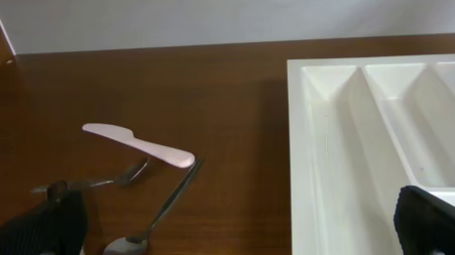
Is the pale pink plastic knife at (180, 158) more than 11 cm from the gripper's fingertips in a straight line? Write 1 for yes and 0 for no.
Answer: 1
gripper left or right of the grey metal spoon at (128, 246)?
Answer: Right.
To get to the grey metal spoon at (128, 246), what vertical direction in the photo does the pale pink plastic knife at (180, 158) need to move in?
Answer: Down.
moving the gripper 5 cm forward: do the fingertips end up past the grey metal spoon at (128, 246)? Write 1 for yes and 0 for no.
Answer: 0
